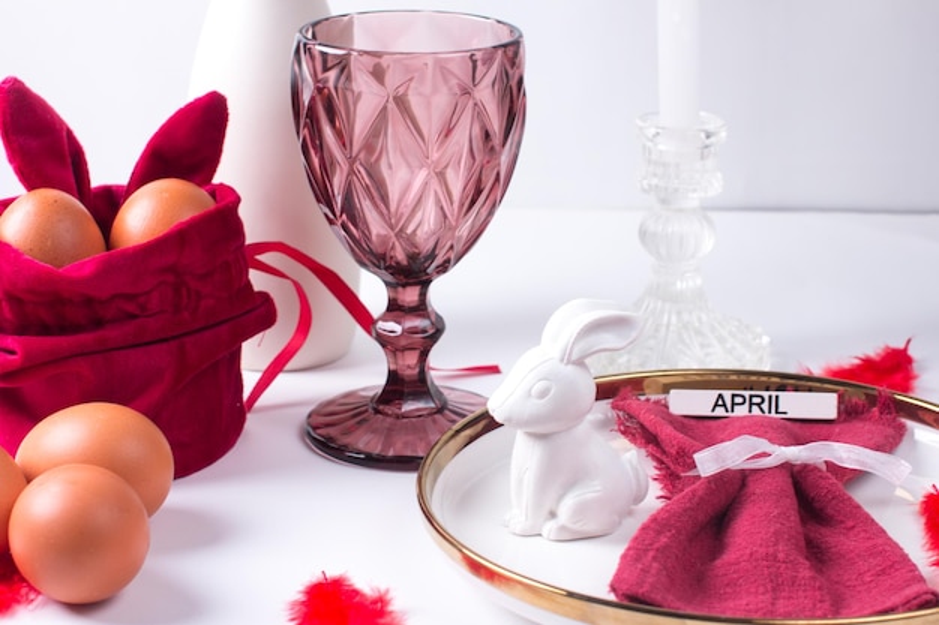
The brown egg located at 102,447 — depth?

757 millimeters.

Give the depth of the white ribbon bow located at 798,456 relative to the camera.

769 millimeters.

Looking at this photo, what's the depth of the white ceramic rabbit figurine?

757 millimeters.

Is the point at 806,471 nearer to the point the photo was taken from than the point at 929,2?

Yes.

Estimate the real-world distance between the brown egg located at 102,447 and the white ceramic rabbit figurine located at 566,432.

159 millimeters.

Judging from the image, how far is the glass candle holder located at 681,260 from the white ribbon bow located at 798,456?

184 millimeters.

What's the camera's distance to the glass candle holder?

937 millimeters.

